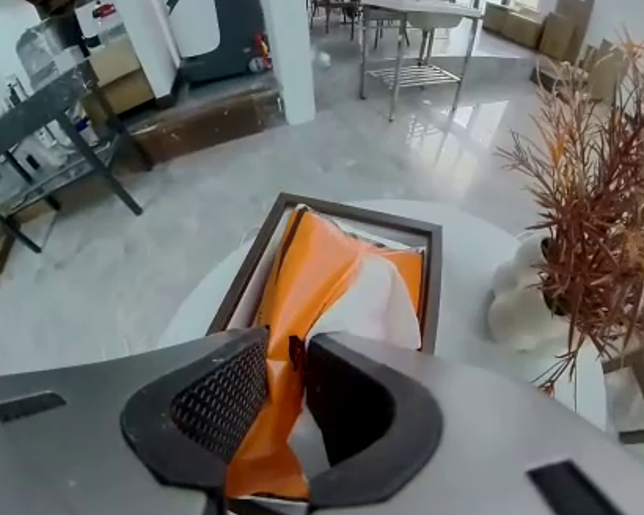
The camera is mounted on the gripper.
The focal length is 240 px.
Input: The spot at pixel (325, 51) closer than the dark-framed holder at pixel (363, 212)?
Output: no
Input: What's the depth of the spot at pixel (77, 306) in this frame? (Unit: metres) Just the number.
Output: 0.89
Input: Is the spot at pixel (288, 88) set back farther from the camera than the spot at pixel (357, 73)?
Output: no
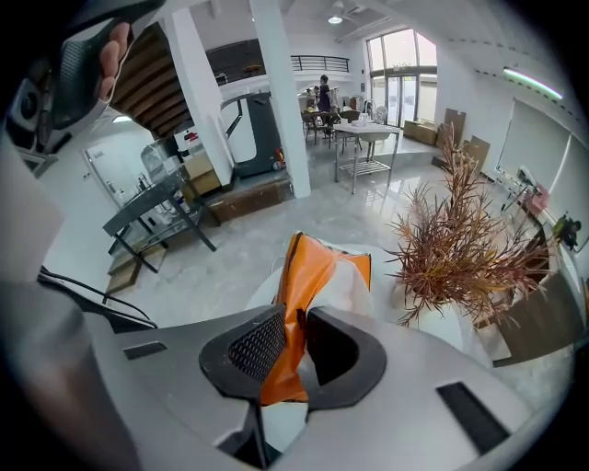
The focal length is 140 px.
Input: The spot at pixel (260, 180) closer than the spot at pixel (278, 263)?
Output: no
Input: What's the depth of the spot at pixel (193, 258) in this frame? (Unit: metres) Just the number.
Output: 1.37
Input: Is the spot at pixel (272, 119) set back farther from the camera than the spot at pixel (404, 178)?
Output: no
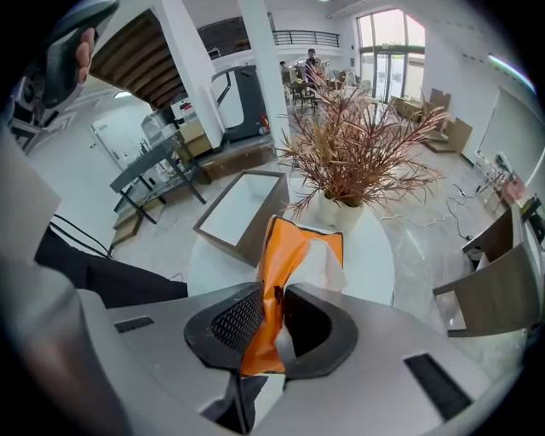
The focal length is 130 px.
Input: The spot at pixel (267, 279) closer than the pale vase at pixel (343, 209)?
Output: yes
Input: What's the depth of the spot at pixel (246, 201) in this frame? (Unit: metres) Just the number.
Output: 0.36
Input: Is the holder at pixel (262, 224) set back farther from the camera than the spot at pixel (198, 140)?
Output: no
